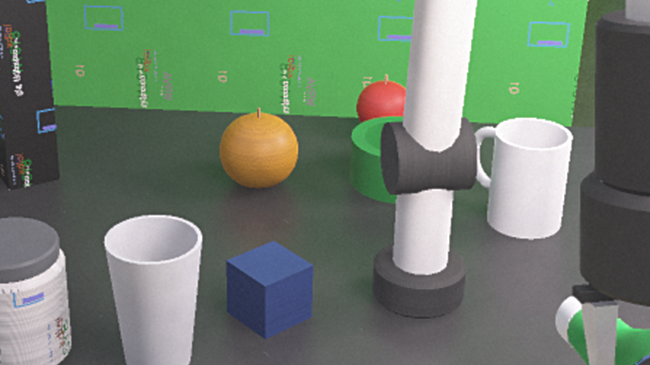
Are the camera and the cup near (154,291) separated by more than 70 centimeters? Reply YES or NO.

YES

Distance between the cup near (154,291) and the mug near (527,176) please
In centimetres, please. Number only.

38.8

Please report the distance between the lens and the mug near (527,176). In centimetres, please. Number only.

107.8

Which has the lower depth value, the spot at pixel (234,275) or the spot at pixel (231,151)?

spot at pixel (234,275)

If you measured straight from the spot at pixel (362,181) to the spot at pixel (236,303) with a ruler, what would you get? In centimetres, please. Number only.

25.0

Is the camera closer to the spot at pixel (236,303) than to the spot at pixel (28,77)? Reply YES or NO.

YES

How far from the camera would you say the spot at pixel (362,181) is? In centimetres, please. Number only.

116.9

What's the camera's distance to the spot at pixel (518,143)? In centimetres, please. Number only.

113.3

